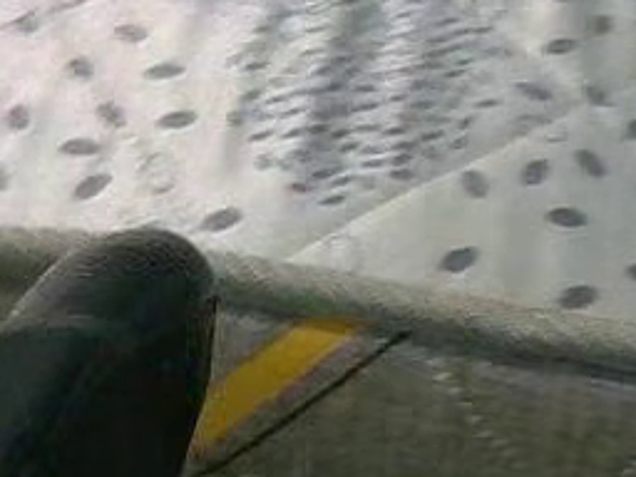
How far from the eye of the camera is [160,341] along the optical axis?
87 mm

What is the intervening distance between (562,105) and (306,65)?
0.206 ft

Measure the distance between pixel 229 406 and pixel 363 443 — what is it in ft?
0.095

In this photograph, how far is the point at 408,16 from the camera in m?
0.258

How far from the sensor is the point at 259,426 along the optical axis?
21.5 centimetres

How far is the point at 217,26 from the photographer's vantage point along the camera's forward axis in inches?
10.15

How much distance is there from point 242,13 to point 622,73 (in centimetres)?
9.7

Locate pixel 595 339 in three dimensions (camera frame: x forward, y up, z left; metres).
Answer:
(0.198, -0.020, -0.056)

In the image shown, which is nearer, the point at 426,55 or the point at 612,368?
the point at 612,368

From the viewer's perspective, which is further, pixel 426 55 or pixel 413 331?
pixel 426 55

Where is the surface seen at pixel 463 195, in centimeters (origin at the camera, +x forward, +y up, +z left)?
(22.1, 1.0, -3.3)

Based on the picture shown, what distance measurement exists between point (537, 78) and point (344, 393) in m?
0.093

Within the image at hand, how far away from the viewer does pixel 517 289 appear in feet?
0.675

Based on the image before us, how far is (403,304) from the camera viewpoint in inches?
8.09

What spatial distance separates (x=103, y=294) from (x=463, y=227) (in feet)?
0.458

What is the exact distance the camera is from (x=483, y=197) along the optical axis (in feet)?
0.724

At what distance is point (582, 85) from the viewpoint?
0.242 metres

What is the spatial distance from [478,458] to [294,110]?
9.0 cm

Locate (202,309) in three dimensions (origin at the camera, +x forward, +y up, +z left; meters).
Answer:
(0.099, -0.007, 0.011)

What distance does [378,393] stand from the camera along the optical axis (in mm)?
207

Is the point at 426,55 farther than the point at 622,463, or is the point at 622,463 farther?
the point at 426,55
